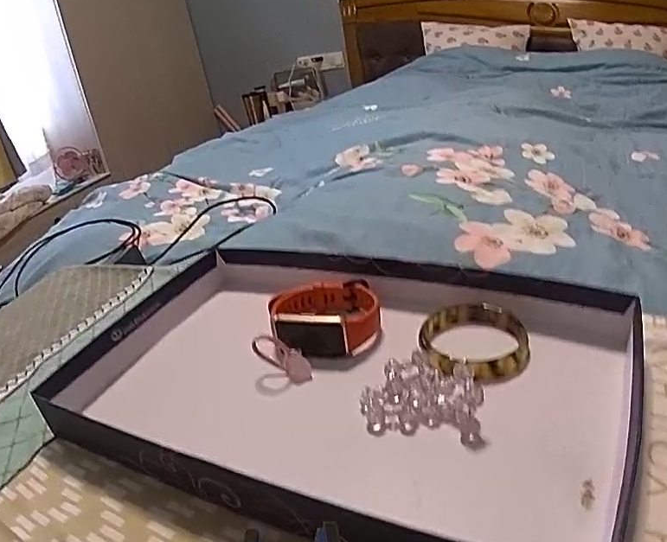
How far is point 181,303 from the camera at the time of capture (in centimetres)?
37.2

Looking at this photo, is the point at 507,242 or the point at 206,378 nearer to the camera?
the point at 206,378

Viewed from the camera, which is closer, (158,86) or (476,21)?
(476,21)

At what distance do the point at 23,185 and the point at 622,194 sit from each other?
2502 millimetres

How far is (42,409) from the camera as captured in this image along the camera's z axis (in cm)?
26.3

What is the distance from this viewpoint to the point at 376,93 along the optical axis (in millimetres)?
1723

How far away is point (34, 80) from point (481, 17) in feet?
6.964

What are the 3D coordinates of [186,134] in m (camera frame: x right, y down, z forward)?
(-0.788, -0.796, 2.843)

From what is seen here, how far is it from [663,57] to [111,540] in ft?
6.816

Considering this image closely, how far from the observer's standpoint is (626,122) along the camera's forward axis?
4.250 ft

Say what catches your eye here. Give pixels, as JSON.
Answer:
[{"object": "pink ring", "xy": [274, 355]}]

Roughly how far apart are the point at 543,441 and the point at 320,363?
0.430 feet

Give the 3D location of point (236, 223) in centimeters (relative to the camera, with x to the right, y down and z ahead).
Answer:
(-15.9, -8.3, 88.2)

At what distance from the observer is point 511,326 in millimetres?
298

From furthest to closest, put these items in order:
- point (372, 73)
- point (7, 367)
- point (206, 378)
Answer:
point (372, 73) → point (7, 367) → point (206, 378)

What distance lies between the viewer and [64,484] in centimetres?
23.6

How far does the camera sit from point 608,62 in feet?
5.201

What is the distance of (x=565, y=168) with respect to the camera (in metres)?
0.828
